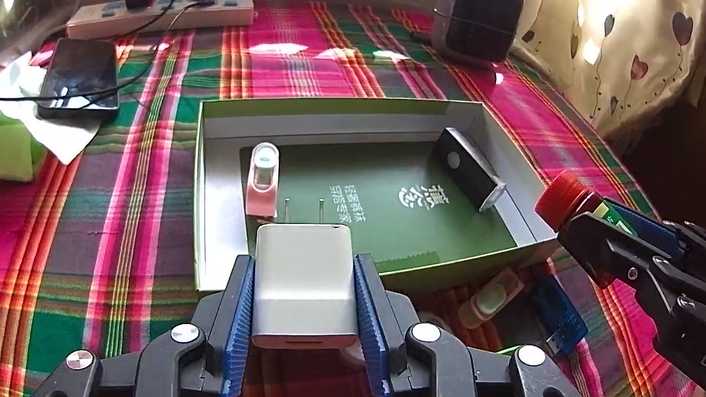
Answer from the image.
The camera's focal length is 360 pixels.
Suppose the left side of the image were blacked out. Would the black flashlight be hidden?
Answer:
no
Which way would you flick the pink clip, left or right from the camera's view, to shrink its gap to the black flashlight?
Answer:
right
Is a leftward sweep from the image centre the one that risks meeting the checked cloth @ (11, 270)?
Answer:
yes
